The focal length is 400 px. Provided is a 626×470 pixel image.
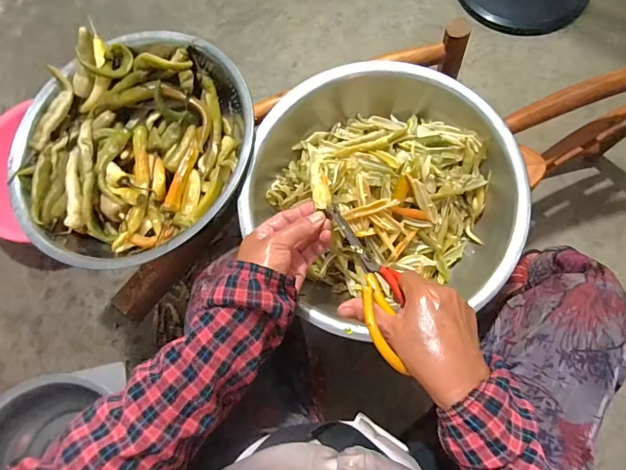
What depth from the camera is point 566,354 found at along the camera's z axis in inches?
15.36

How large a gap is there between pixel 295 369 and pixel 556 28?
124.4 centimetres

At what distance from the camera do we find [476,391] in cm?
31.4

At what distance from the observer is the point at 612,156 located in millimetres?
950

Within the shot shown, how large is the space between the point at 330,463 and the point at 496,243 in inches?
13.18

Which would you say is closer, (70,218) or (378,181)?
(378,181)

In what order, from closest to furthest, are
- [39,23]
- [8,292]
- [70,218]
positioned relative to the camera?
[70,218] → [8,292] → [39,23]

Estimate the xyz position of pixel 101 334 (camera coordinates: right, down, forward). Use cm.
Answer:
(-47.0, 22.4, 94.8)

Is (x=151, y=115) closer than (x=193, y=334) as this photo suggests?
No

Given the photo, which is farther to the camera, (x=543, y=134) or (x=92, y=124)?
(x=543, y=134)

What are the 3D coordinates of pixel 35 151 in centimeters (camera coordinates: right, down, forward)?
(-38.3, -11.6, 59.5)

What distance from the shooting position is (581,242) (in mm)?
888

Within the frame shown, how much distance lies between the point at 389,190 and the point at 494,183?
0.502 feet

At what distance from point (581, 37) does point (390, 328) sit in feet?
3.948

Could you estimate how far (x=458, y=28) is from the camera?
24.36 inches

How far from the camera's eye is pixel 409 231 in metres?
0.504

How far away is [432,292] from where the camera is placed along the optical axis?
1.171ft

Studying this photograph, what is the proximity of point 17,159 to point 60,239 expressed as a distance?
0.440 feet

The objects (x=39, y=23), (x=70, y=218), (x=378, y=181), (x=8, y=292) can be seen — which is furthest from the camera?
(x=39, y=23)

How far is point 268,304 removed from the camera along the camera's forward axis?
35.4cm

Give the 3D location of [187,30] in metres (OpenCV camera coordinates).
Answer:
(-0.363, -0.602, 1.214)

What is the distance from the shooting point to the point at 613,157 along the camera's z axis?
0.947m

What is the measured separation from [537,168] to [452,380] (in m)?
0.395
